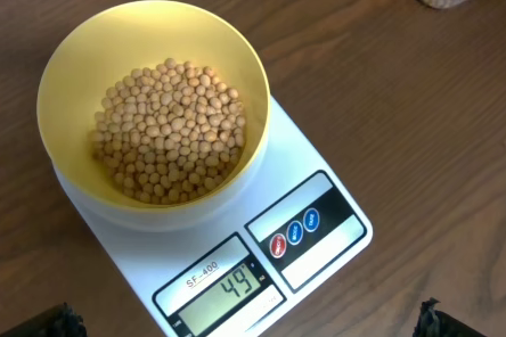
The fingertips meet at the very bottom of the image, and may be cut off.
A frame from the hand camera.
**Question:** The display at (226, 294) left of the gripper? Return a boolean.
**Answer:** True

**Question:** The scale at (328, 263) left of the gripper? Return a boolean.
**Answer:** False

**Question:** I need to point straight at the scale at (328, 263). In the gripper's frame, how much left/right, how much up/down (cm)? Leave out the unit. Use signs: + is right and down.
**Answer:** (5.2, 7.5)

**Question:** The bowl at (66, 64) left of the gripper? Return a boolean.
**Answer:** True

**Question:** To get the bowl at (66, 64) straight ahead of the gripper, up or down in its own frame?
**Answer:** up

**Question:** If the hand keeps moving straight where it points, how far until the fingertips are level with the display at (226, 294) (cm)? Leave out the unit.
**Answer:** 11.5

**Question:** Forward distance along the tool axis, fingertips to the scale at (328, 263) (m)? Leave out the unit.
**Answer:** 0.134

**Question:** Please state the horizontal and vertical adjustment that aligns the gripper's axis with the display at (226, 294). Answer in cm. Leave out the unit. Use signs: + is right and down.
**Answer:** (-1.6, 8.5)

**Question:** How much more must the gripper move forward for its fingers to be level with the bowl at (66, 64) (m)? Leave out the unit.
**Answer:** 0.138

